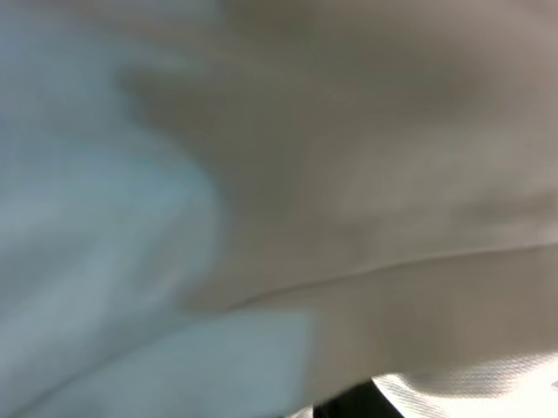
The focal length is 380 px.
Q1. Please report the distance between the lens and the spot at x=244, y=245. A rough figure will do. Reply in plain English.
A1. About 10 centimeters.

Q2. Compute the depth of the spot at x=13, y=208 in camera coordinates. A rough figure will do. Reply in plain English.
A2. Maybe 9 centimeters.

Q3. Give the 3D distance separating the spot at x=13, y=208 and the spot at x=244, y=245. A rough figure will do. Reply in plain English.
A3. Around 6 centimeters, point to point.

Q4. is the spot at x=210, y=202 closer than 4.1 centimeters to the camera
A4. no

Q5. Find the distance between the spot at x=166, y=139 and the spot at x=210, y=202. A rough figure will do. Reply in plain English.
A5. They're about 2 centimeters apart.

